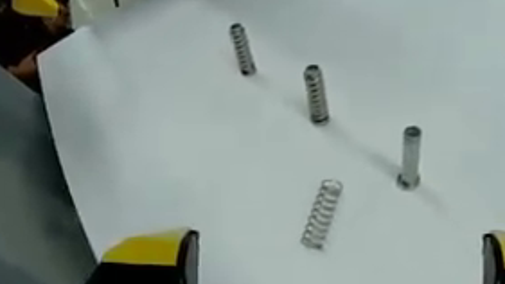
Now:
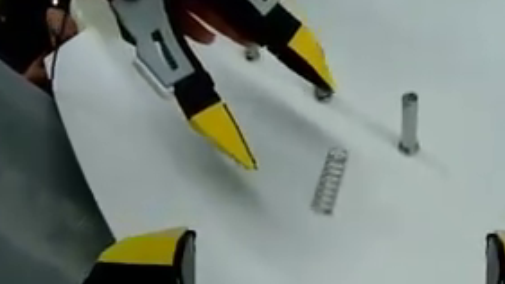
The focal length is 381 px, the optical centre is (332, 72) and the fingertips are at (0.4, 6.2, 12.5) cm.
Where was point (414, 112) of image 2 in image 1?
[416, 147]
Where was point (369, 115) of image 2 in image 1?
[368, 145]
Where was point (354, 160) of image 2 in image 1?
[349, 193]
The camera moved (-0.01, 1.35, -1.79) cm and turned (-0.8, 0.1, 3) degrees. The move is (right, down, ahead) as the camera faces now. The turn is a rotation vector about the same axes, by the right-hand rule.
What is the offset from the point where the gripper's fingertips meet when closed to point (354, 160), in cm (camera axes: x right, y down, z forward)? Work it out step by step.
In image 1: (349, 193)
Lens distortion: too large to triangulate
Estimated depth ≈ 29.9 cm
Right of the camera ≈ 1.8 cm
Down from the camera ≈ 7.1 cm
Offset = (right, down, depth) − fingertips = (1.8, 7.1, 29.9) − (0.4, 6.2, 12.5) = (1.4, 0.9, 17.4) cm
Between the fingers? no
